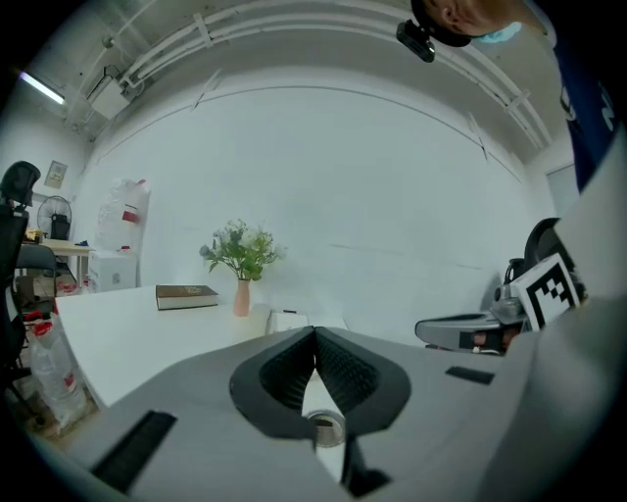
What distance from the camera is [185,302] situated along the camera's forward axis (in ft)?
1.382

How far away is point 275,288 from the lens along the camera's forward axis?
0.627 m

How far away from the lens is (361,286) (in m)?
0.622

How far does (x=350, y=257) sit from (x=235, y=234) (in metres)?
0.459

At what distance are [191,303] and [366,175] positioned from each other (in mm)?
934

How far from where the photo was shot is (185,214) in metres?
0.662

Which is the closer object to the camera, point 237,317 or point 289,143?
point 237,317

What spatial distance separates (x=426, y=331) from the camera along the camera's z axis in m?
0.133

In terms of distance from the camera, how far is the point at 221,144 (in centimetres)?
68.8

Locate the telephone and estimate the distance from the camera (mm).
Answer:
(291, 321), 383 mm

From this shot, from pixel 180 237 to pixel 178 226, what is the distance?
6.7 centimetres

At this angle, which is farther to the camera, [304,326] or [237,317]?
[237,317]

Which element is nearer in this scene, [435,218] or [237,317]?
[237,317]

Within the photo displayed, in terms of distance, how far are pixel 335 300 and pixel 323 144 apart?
77.3cm

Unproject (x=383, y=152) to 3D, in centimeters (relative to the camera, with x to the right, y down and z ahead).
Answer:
(38.6, -53.4, 66.1)

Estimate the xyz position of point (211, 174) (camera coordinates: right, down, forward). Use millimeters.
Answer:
(-558, -433, 674)

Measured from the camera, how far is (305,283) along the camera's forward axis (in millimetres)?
627

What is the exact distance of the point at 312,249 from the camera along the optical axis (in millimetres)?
636
